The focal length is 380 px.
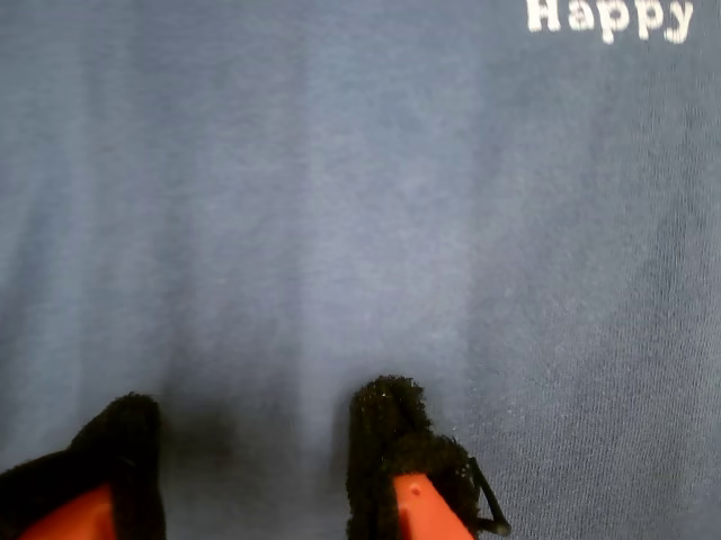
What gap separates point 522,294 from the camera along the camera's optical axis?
0.336 ft

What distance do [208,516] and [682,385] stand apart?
0.14 m

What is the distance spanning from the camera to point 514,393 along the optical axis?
10.3cm

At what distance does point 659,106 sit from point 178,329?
0.14 meters

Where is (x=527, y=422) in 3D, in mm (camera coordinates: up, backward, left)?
(-41, -103, -54)

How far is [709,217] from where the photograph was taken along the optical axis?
0.317 feet

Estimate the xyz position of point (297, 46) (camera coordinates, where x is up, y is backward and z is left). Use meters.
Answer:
(0.062, -0.107, 0.008)

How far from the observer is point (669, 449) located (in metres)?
0.10

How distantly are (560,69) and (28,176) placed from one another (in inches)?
6.06

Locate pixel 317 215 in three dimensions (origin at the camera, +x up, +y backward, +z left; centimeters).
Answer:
(1.5, -10.8, 0.3)

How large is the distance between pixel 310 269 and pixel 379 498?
5.8 cm

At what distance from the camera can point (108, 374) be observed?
0.376ft

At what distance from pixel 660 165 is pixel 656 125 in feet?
0.04

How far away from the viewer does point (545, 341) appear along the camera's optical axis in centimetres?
10.2

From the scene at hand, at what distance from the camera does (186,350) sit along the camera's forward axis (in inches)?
4.43

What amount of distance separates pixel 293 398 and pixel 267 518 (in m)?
0.04

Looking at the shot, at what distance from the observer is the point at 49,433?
11.7 centimetres

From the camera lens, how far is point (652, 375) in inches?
3.93
